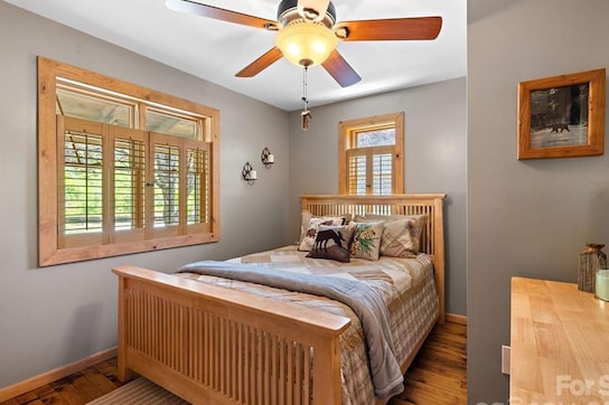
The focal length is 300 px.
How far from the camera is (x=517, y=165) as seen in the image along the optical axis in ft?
4.31

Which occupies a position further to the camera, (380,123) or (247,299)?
(380,123)

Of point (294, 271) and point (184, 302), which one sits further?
point (294, 271)

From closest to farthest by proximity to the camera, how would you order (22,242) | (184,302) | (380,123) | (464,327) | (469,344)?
(469,344) → (184,302) → (22,242) → (464,327) → (380,123)

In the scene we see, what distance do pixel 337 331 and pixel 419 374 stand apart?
1.46m

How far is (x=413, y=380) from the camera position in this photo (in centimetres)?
213

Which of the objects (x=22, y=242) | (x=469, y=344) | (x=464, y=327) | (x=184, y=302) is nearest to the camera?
(x=469, y=344)

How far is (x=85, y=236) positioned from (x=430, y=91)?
3524mm

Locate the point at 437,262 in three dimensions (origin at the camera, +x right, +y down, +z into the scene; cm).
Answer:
(136, 61, 307)

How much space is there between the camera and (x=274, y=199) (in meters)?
4.24

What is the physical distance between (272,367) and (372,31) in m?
1.80

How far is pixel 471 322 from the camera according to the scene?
1435 mm

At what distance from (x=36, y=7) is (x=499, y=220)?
3.12 meters

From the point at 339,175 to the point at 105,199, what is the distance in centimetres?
250

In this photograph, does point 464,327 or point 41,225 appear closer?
point 41,225

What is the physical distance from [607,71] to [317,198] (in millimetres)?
3057

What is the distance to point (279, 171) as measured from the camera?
4.30 meters

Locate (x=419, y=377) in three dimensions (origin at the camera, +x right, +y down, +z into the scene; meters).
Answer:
(0.83, 1.26, 2.16)

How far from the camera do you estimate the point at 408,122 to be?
342cm

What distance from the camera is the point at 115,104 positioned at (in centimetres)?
271

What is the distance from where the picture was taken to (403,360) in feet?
6.61

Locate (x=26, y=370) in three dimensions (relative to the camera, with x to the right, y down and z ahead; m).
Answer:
(-1.89, 1.15, 2.14)

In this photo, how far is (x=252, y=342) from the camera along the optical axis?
1482mm
